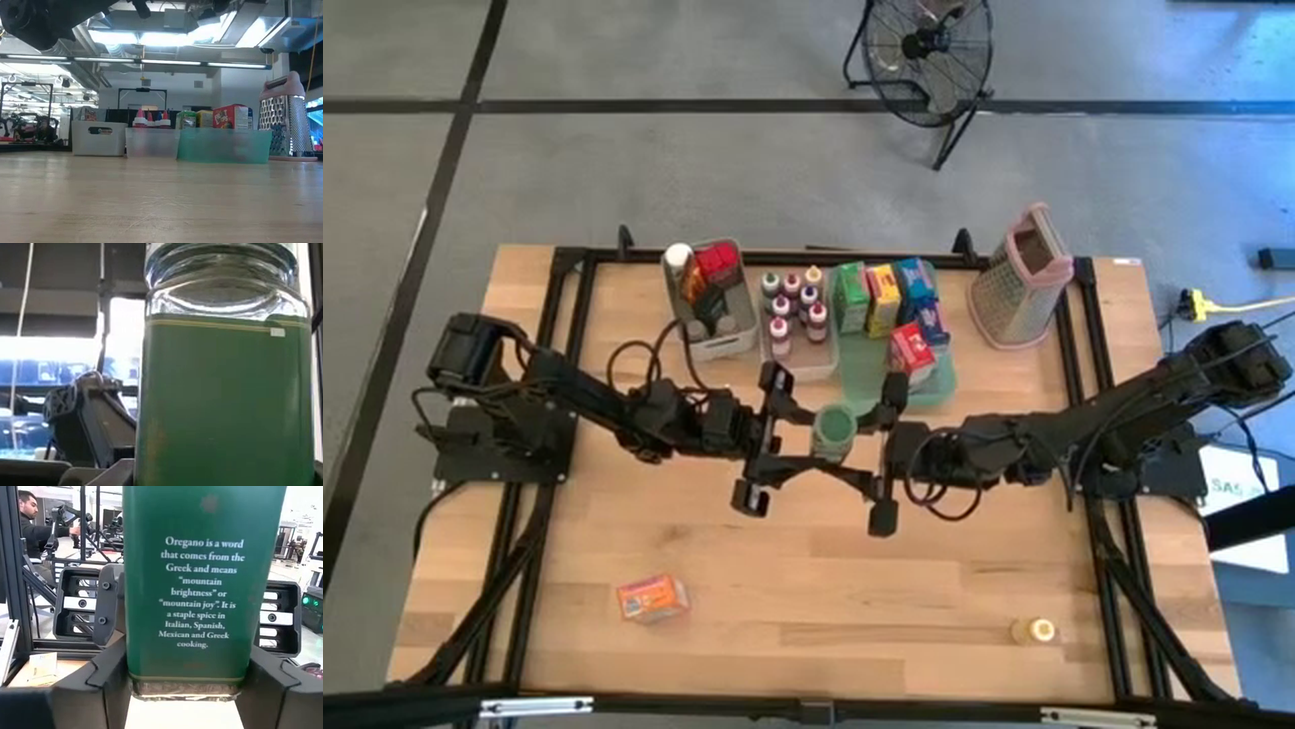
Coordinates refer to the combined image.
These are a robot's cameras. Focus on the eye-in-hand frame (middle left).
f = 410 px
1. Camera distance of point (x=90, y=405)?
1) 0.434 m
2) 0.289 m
1
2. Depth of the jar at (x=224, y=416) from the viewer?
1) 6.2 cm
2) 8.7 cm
2
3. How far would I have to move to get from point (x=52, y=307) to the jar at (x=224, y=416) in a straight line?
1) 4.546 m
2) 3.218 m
2
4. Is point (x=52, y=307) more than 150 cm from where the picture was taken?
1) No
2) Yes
2
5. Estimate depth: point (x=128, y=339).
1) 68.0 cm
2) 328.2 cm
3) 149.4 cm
2
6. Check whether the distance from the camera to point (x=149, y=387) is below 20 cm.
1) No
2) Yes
2
